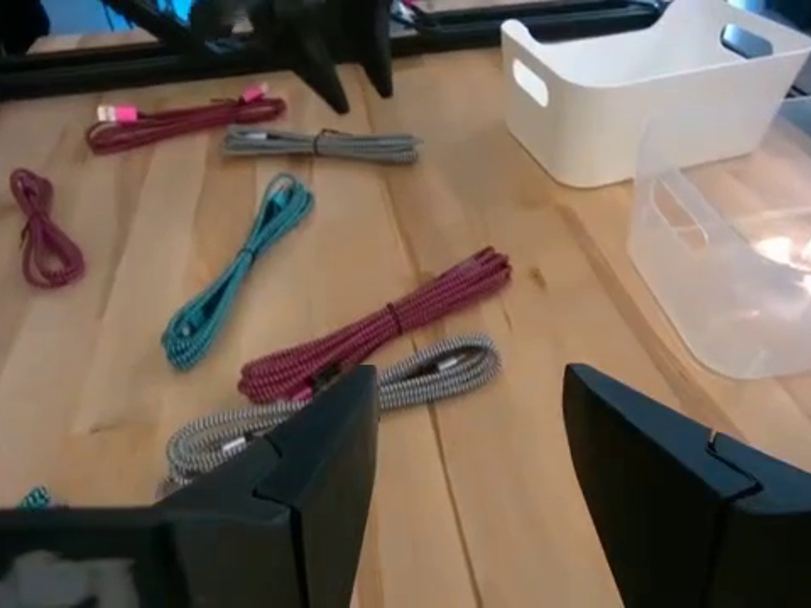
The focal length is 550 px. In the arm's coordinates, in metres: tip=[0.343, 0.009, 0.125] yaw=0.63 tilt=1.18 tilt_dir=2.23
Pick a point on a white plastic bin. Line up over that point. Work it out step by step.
White plastic bin: at (590, 85)
Spot straight below the gripper: below the image
Gap right in the image ≈ 0.084 m
Gap up in the image ≈ 0.274 m
Image right, in the arm's axes = (cos(yaw), sin(yaw)) = (cos(0.63), sin(0.63)) = (0.808, 0.589)
Image up, in the arm's axes = (-sin(yaw), cos(yaw)) = (-0.589, 0.808)
Move = gap right · image right + gap up · image up = 0.084 · (0.808, 0.589) + 0.274 · (-0.589, 0.808) = (-0.094, 0.271) m
Target = tip + move = (0.343, 0.009) + (-0.094, 0.271) = (0.249, 0.280) m
Distance to move = √((-0.094)² + 0.271²) = 0.287 m
Already lined up (within 0.02 m)? 0.287 ≥ 0.02, so no
